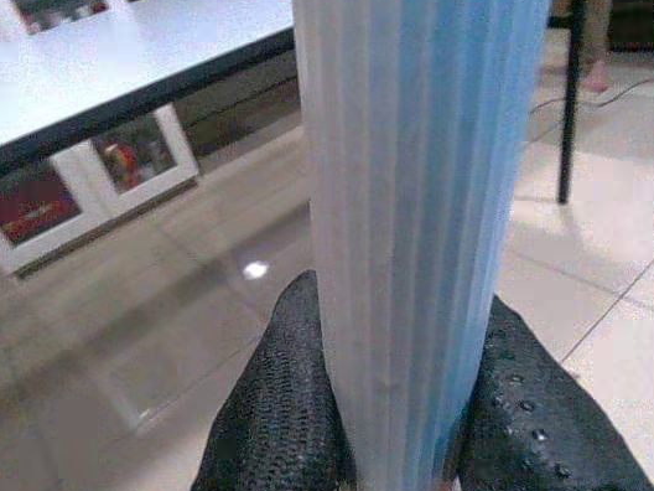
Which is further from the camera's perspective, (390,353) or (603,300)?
(603,300)

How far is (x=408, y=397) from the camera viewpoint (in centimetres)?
6.1

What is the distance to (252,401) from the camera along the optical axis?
6.3cm

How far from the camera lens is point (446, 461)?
71 mm

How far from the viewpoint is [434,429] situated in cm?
6.5

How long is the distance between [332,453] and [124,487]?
1049 millimetres

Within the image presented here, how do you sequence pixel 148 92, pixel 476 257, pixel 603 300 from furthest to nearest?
pixel 603 300 > pixel 148 92 > pixel 476 257

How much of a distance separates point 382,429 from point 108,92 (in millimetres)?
576

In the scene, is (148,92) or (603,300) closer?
(148,92)

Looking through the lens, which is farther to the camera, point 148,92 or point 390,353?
point 148,92

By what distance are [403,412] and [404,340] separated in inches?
0.47

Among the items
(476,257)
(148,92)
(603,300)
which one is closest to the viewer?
(476,257)

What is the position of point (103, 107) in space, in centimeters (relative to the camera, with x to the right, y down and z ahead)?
(-23.4, -14.4, 53.6)

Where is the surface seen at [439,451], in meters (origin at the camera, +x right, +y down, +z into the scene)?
(0.016, 0.029, 0.069)

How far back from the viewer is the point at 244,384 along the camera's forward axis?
0.066 meters

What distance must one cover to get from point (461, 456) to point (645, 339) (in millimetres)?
1064

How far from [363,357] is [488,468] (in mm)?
22

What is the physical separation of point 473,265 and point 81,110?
556mm

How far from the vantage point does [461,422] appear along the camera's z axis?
68mm

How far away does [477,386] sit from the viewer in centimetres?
6.7

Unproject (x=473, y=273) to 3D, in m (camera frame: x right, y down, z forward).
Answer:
(0.016, 0.003, 0.056)

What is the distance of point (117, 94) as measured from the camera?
0.539 m

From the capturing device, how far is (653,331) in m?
0.951
